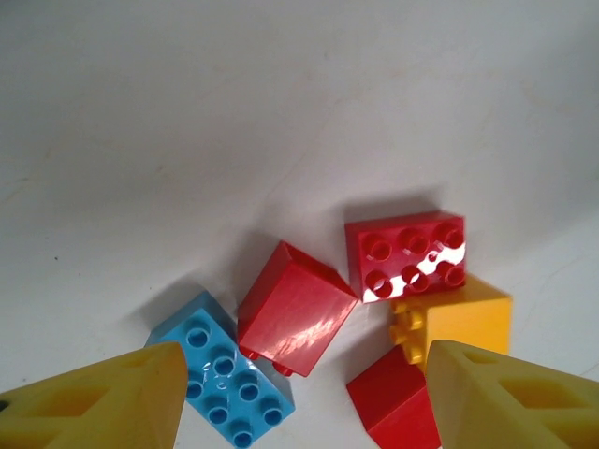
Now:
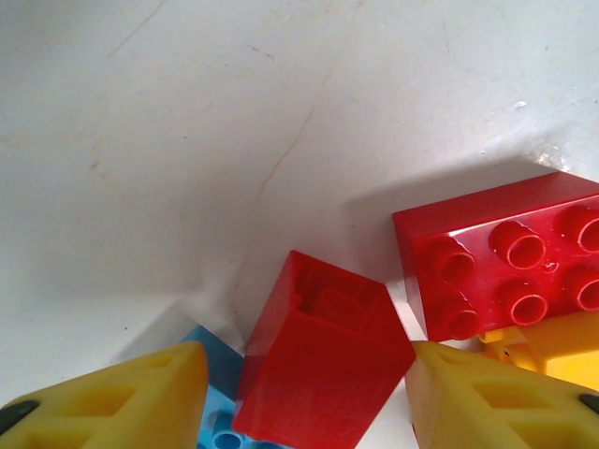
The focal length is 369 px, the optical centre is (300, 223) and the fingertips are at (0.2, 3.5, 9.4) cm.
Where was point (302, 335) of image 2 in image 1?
[293, 276]
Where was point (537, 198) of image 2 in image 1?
[426, 219]
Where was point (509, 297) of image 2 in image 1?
[409, 275]
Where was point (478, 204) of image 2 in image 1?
[394, 220]
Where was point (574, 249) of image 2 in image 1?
[443, 245]
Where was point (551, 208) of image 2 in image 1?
[433, 222]
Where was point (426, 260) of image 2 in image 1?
[363, 246]
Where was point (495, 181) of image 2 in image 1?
[405, 211]
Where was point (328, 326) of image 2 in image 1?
[309, 272]
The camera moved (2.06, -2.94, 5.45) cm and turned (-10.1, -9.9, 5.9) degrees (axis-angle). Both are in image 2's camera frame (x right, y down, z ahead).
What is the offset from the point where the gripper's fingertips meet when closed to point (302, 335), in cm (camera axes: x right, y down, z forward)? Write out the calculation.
Same point in image 1: (293, 276)
Lens distortion: small
Without the rotation = (293, 276) rotated by (10.1, 9.9, -5.9) degrees = (359, 208)
Parallax in y = 208 - 335 = -127 px
Pixels from centre = 208 - 223 = -15 px
Depth = (focal length · move down - pixels from centre · move ahead) / parallax = (369 · (-2.94) - (-15) · 5.45) / (-127) = (-1084.86 - (-81.75)) / (-127) = -1003.11 / (-127) = 7.9 cm
Right of the camera = (x - centre x) · depth / focal length = (302 - 300) · 7.9 / 369 = 0.0 cm
Down from the camera = (y - centre y) · depth / focal length = (335 - 223) · 7.9 / 369 = 2.4 cm
From the fingertips = (right, down, depth) - fingertips = (0.0, 2.4, 7.9) - (0.2, 3.5, 9.4) = (-0.2, -1.1, -1.5) cm
If I closed now, would that point be between the fingertips? maybe
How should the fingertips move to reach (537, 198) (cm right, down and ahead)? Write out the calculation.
Same point in image 1: (426, 219)
Lens distortion: small
Without the rotation = (426, 219) rotated by (10.1, 9.9, -5.9) degrees = (502, 132)
Parallax in y = 132 - 198 = -66 px
Pixels from centre = 132 - 223 = -91 px
Depth = (focal length · move down - pixels from centre · move ahead) / parallax = (369 · (-2.94) - (-91) · 5.45) / (-66) = (-1084.86 - (-495.95)) / (-66) = -588.91 / (-66) = 8.9 cm
Right of the camera = (x - centre x) · depth / focal length = (537 - 300) · 8.9 / 369 = 5.7 cm
Down from the camera = (y - centre y) · depth / focal length = (198 - 223) · 8.9 / 369 = -0.6 cm
From the fingertips = (right, down, depth) - fingertips = (5.7, -0.6, 8.9) - (0.2, 3.5, 9.4) = (5.5, -4.1, -0.5) cm
If I closed now, would that point be between the fingertips? no
